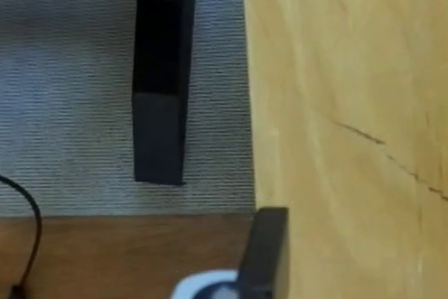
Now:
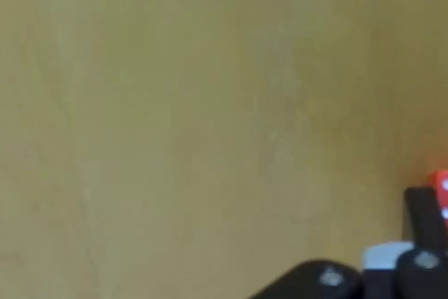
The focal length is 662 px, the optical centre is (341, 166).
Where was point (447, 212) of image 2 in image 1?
moved
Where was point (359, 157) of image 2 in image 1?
out of view
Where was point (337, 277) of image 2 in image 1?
on the gripper
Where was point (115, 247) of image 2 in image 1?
out of view
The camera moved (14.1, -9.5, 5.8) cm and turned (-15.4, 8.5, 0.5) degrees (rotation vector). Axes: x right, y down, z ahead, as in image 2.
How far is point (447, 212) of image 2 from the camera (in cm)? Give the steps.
In image 1: it moved, so can't triangulate
Depth by eye ≈ 17.0 cm
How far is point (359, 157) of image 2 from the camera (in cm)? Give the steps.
In image 1: out of view, so can't triangulate
Depth by eye ≈ 18.0 cm
